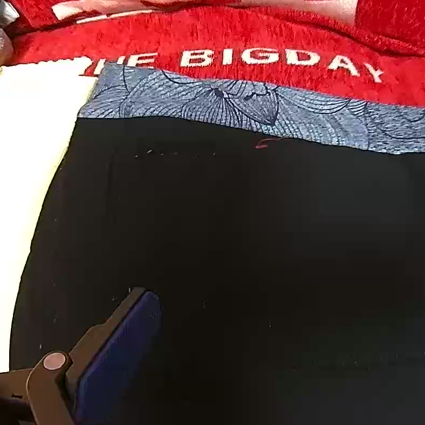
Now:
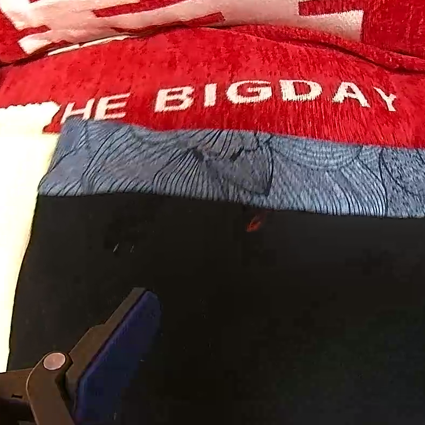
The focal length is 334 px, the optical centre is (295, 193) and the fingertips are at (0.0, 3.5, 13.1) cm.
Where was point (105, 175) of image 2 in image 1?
[140, 104]
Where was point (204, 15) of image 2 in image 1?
out of view
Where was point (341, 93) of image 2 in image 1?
[335, 63]
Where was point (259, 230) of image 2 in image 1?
[265, 149]
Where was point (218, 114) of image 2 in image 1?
[234, 70]
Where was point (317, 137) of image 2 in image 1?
[315, 91]
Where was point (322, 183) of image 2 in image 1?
[317, 121]
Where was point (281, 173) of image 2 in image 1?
[285, 112]
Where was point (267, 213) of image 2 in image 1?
[272, 139]
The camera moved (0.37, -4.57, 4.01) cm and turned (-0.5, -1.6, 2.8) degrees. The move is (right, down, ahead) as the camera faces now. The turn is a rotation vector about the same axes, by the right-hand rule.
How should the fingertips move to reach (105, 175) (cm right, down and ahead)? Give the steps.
Same point in image 1: (140, 104)
Lens distortion: too large to triangulate
Depth ≈ 16.2 cm
Right of the camera ≈ -10.4 cm
Down from the camera ≈ -1.0 cm
Offset = (right, down, depth) - fingertips = (-10.4, -1.0, 16.2) - (0.0, 3.5, 13.1) = (-10.4, -4.5, 3.1) cm
Would closing now pinch that exact spot? no
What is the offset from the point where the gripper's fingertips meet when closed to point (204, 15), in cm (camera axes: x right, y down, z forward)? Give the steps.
Same point in image 1: out of view, so can't triangulate
Depth ≈ 23.7 cm
Right of the camera ≈ -7.4 cm
Down from the camera ≈ -14.5 cm
Offset = (right, down, depth) - fingertips = (-7.4, -14.5, 23.7) - (0.0, 3.5, 13.1) = (-7.4, -18.0, 10.6) cm
Would closing now pinch that exact spot? no
